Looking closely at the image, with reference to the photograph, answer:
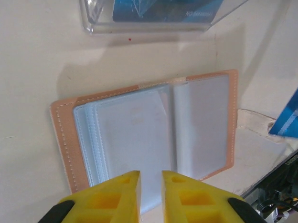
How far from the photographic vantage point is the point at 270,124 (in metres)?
0.165

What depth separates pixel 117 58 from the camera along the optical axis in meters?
0.125

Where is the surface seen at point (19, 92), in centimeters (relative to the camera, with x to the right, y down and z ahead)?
(-6.9, -1.0, 9.8)

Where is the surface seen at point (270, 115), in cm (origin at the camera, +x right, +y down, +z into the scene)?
(17.0, 0.6, 26.2)

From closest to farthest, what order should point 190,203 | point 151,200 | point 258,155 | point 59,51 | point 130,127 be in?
point 190,203 < point 59,51 < point 130,127 < point 151,200 < point 258,155

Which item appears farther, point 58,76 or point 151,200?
point 151,200

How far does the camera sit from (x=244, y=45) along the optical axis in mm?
197

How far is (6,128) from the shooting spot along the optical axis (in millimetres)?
99

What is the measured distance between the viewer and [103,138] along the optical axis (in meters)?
0.117

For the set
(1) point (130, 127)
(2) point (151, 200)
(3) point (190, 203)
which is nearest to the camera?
(3) point (190, 203)

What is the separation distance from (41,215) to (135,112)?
8.8cm

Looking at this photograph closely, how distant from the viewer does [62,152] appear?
0.370 ft

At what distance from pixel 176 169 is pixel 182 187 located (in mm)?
93

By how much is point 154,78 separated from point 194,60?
0.044 metres

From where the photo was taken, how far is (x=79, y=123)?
111mm

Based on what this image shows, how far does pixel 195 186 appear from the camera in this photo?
2.87 inches

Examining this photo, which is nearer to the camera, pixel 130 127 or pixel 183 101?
pixel 130 127

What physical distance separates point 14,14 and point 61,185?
10.1 centimetres

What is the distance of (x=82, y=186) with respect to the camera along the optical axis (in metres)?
0.123

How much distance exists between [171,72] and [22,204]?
0.134m

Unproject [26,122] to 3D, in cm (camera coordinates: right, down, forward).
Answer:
(-6.8, 0.6, 10.3)

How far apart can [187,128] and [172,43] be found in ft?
0.227

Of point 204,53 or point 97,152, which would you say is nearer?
point 97,152
